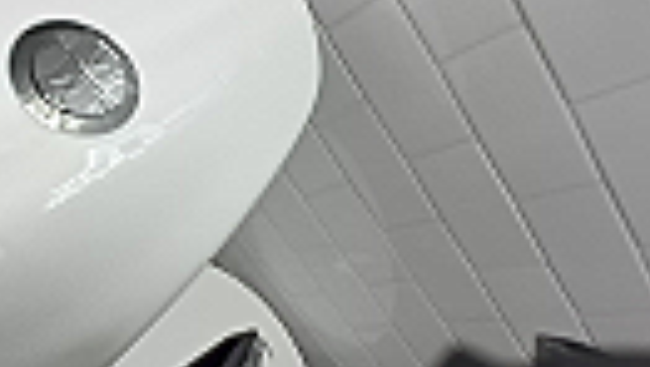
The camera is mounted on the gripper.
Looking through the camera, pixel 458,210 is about 46.9 centimetres away.
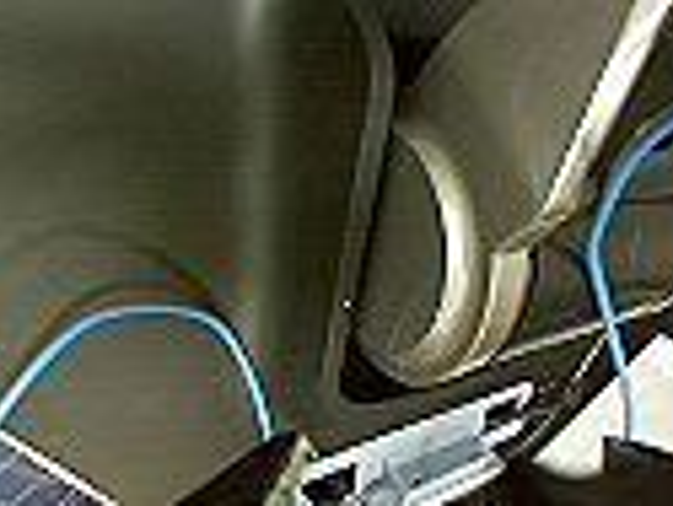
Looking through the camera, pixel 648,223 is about 19.2 centimetres away.
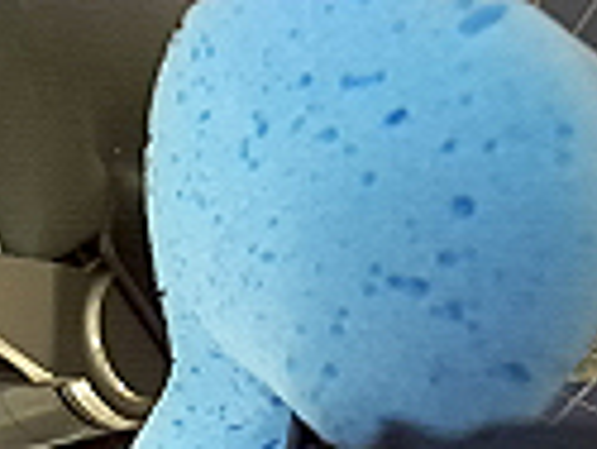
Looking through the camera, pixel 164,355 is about 28.8 centimetres away.
